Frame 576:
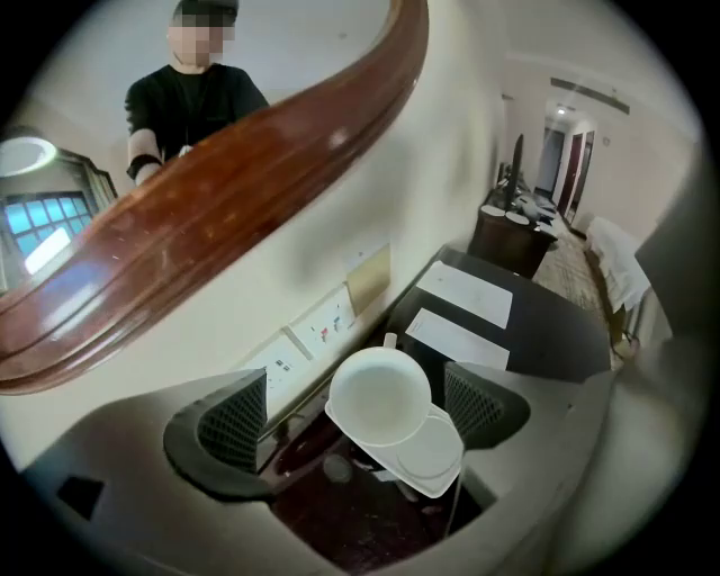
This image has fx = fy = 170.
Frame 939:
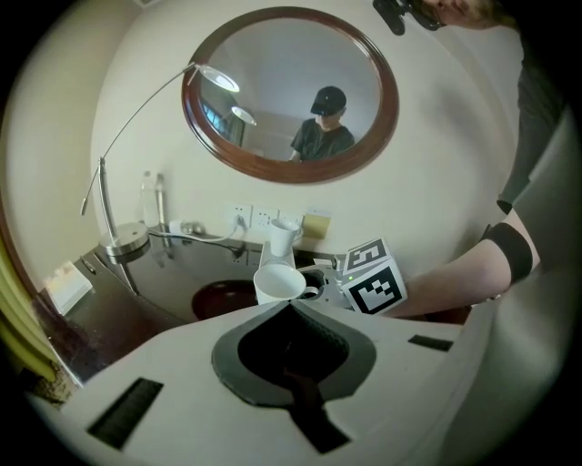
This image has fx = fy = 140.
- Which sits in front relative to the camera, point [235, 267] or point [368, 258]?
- point [368, 258]
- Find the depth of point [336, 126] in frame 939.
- 377 mm
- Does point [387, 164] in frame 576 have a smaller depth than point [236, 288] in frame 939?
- yes
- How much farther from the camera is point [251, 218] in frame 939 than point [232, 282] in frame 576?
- 373 mm
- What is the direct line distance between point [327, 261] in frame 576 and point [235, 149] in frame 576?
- 134 mm
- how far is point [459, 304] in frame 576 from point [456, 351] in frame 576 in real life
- 112 mm
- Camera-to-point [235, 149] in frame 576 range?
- 67 mm
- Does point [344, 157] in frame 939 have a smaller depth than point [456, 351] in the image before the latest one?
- no
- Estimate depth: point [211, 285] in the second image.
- 295 mm
